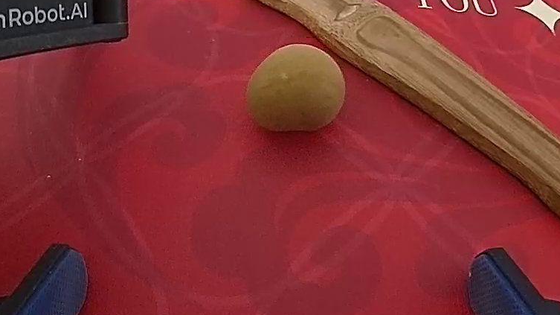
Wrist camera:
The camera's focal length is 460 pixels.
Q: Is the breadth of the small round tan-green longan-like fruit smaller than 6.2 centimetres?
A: Yes.
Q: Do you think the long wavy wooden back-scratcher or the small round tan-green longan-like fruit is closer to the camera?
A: The small round tan-green longan-like fruit.
